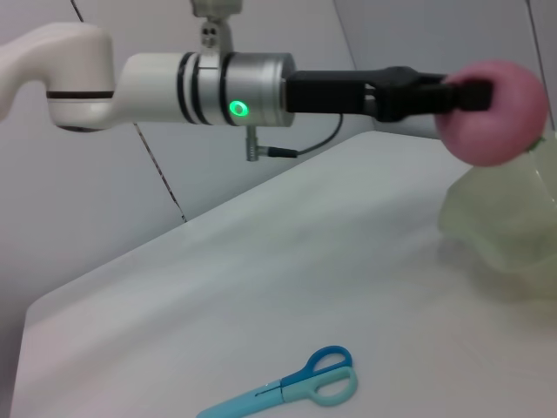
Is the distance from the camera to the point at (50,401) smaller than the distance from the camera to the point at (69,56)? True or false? false
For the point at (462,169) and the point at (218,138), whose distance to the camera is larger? the point at (218,138)
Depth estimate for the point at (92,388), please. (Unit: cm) 48.8 centimetres
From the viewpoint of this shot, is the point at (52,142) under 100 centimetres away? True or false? true
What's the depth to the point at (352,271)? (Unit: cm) 50.2 centimetres
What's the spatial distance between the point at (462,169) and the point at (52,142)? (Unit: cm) 54.7 centimetres
